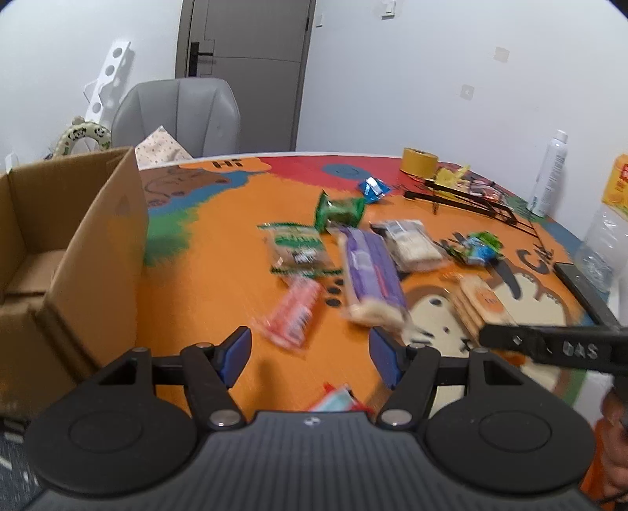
**Question:** what's the gap in depth from the orange cartoon table mat at [220, 283] to the surface at [361, 65]
Give it in cm.
**Answer:** 99.1 centimeters

**Question:** Identify whichever of the grey chair at [181, 118] and the white spray bottle at [550, 177] lies farther from the camera.
**Answer:** The grey chair

**Question:** distance from camera to the yellow tape roll at [419, 161]? Give it in cm.
**Answer:** 56.4 centimeters

**Question:** Say which is more distant from the camera: the surface at [157, 486] or the surface at [298, 21].
**Answer:** The surface at [298, 21]

**Question:** How far away from the viewer does the surface at [508, 347] sit? Give it in cm.
**Answer:** 15.3 centimeters

**Question:** Find the distance between the surface at [366, 287] and the camera. Give it in cm.
**Answer:** 21.5 centimeters

